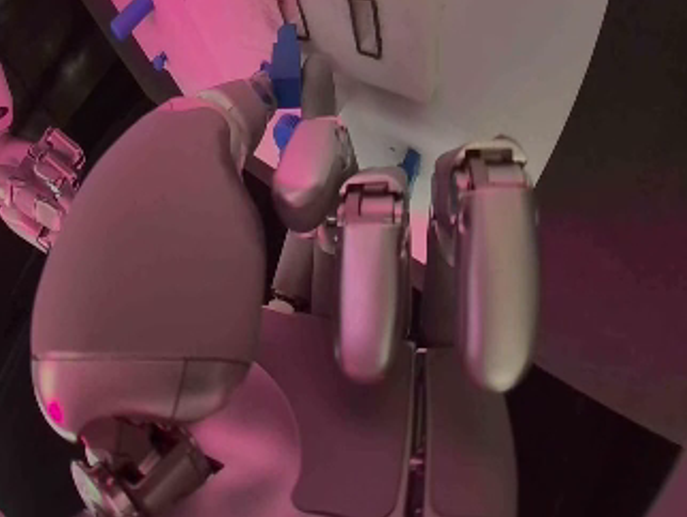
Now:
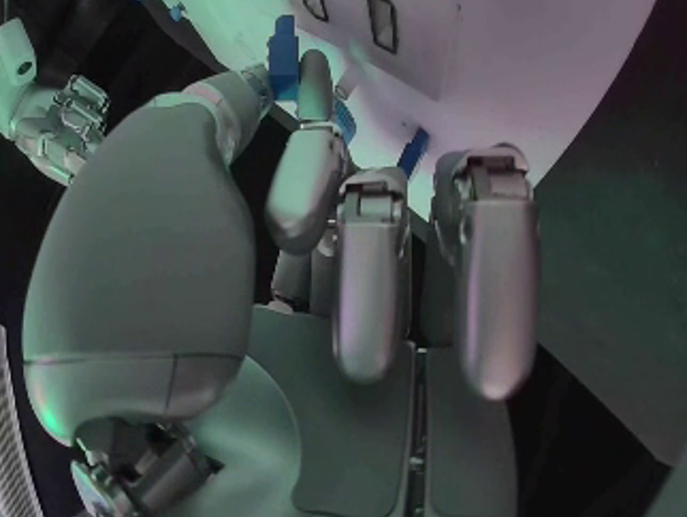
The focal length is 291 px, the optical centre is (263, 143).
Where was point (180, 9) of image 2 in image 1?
[162, 59]
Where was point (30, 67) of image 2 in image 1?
[7, 113]
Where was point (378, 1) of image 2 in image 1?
[360, 0]
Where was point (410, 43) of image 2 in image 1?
[394, 41]
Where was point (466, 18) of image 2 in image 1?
[447, 1]
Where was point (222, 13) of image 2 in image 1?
[204, 60]
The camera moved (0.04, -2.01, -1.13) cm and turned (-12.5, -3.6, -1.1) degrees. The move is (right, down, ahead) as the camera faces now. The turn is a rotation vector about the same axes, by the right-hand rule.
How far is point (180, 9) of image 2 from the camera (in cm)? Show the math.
Match in image 1: (162, 59)
Lens distortion: too large to triangulate
Estimated depth ≈ 27.3 cm
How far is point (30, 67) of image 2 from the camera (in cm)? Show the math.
Match in image 1: (7, 113)
Lens distortion: too large to triangulate
Estimated depth ≈ 26.5 cm
